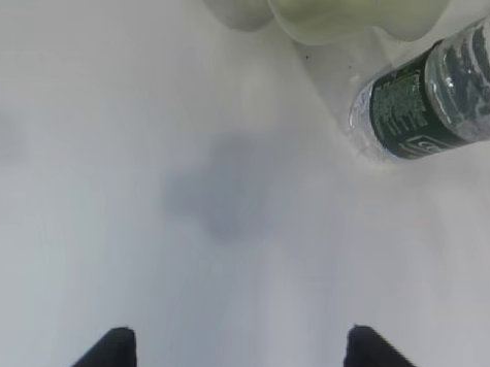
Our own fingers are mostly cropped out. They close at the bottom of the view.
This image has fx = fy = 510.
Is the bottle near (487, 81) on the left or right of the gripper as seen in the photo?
right
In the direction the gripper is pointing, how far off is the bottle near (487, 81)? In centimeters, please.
15.3 centimeters
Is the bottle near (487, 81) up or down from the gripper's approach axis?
up
